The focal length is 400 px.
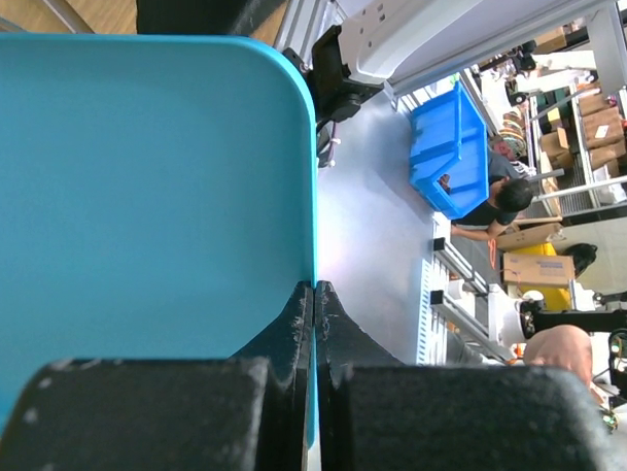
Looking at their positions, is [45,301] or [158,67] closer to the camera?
[158,67]

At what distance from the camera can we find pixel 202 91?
11.2 centimetres

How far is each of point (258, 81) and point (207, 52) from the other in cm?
1.5

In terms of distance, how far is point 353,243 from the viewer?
649mm

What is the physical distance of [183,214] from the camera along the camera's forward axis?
0.13m

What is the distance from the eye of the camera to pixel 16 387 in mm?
167

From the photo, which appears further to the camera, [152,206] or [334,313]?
[152,206]

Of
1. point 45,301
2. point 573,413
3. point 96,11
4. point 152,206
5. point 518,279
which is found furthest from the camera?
point 518,279

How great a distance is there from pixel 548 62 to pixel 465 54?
0.89 m

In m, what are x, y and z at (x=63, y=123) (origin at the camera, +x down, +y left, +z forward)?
(-0.033, 0.073, 0.116)

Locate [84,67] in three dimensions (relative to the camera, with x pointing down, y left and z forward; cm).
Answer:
(-4.5, 6.1, 10.7)

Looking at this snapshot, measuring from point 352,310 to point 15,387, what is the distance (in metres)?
0.49

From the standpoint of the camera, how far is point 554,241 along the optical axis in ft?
13.28

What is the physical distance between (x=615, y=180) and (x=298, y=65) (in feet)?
13.51

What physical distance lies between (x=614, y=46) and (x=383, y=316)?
0.77m

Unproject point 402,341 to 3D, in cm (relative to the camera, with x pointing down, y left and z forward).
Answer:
(18.9, -15.8, 71.0)

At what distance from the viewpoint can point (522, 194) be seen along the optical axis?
270.1 cm

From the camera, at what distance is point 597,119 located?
150.89 inches

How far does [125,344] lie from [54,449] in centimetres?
14.5

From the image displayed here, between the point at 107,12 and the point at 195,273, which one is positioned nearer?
the point at 195,273

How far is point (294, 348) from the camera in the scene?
0.272 feet

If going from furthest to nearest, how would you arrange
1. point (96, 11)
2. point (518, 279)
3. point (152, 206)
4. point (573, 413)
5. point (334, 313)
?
point (518, 279) → point (96, 11) → point (152, 206) → point (334, 313) → point (573, 413)

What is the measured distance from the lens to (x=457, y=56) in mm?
782
